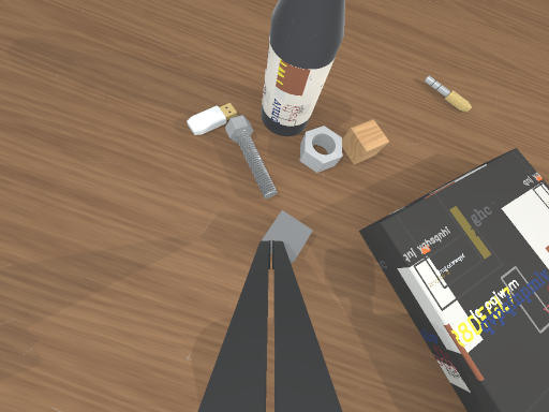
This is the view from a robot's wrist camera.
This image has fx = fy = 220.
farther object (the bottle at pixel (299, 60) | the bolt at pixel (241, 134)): The bolt.
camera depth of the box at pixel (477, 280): 15.0 centimetres.
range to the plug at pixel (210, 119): 18.7 centimetres.
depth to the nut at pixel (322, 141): 19.8 centimetres.
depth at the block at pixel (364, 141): 18.2 centimetres.
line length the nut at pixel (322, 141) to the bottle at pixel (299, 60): 7.7 centimetres.
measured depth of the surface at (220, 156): 18.7 centimetres.
